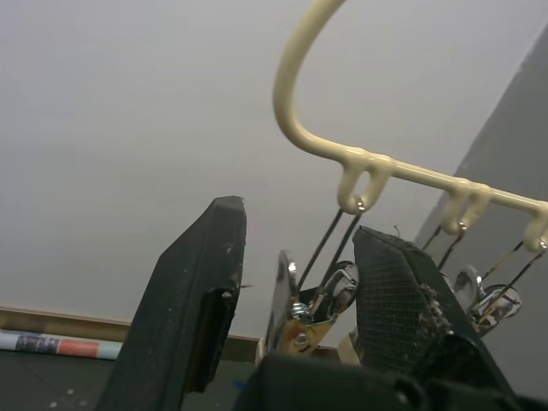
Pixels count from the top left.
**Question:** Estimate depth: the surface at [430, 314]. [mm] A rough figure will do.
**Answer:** around 66 millimeters

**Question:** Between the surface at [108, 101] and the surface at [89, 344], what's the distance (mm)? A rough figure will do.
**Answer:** around 526 millimeters

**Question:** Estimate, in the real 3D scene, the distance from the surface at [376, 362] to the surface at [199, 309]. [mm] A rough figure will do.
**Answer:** around 42 millimeters

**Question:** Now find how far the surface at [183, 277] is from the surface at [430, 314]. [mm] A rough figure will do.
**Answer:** around 46 millimeters

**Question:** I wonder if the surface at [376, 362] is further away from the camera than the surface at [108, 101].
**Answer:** nope

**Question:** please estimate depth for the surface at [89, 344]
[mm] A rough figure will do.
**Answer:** around 789 millimeters

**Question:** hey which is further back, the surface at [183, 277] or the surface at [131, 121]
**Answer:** the surface at [131, 121]

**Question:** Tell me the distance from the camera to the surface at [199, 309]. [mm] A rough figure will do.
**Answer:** around 63 millimeters

